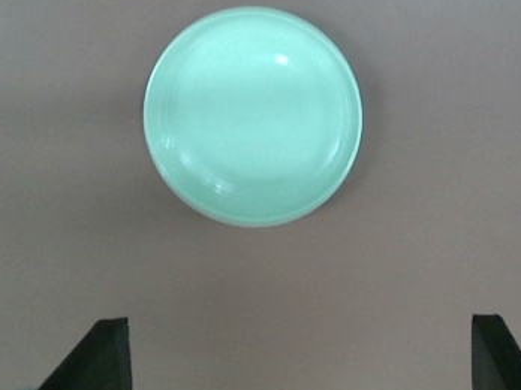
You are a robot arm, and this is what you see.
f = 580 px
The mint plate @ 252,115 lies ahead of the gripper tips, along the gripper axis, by 15.2 inches.
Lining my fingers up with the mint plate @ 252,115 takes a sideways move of 2.6 inches to the left.
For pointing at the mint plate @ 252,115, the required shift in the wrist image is up.
